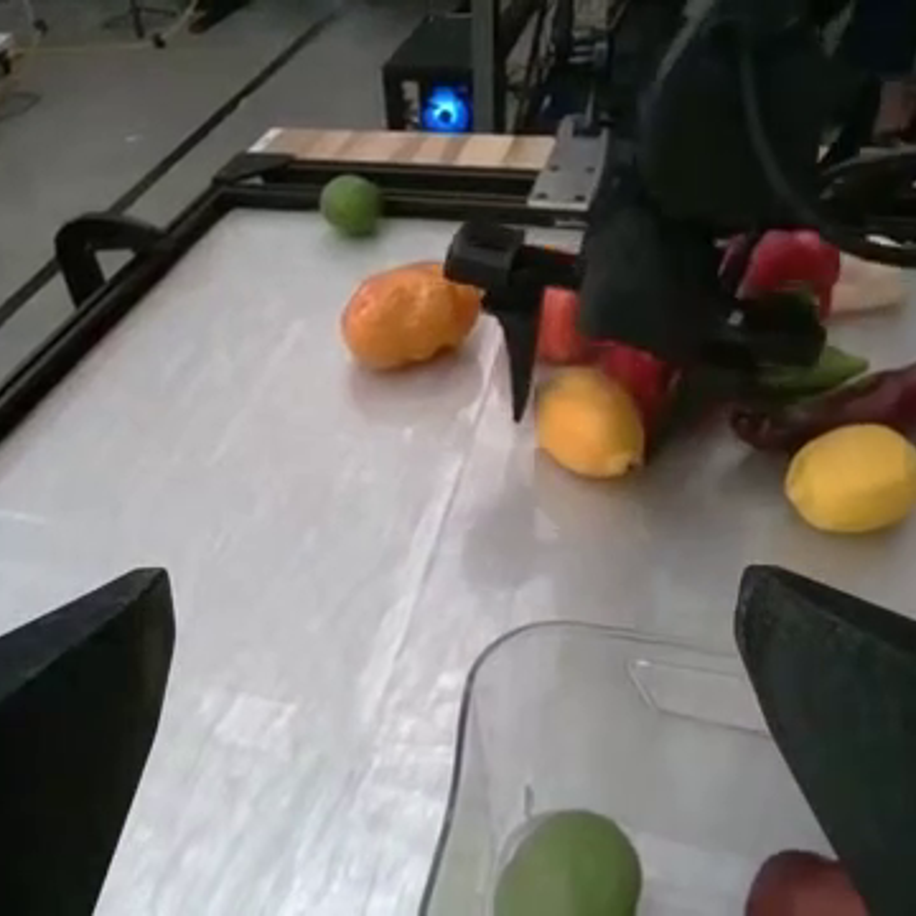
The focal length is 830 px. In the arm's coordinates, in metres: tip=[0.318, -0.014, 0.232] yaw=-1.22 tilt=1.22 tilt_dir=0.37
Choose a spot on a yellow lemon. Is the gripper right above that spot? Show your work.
Yellow lemon: at (589, 423)
Going straight down, the gripper lands: below the picture
Offset right in the picture ≈ 0.087 m
Offset up in the picture ≈ 0.269 m
Picture right, in the arm's axes = (cos(yaw), sin(yaw)) = (cos(-1.22), sin(-1.22)) = (0.344, -0.939)
Picture up, in the arm's axes = (-sin(yaw), cos(yaw)) = (0.939, 0.344)
Move = offset right × picture right + offset up × picture up = 0.087 × (0.344, -0.939) + 0.269 × (0.939, 0.344) = (0.283, 0.011) m
Target = tip + move = (0.318, -0.014) + (0.283, 0.011) = (0.601, -0.003) m
Distance to move = √(0.283² + 0.011²) = 0.283 m
Lined up (within 0.02 m)? 0.283 ≥ 0.02, so no
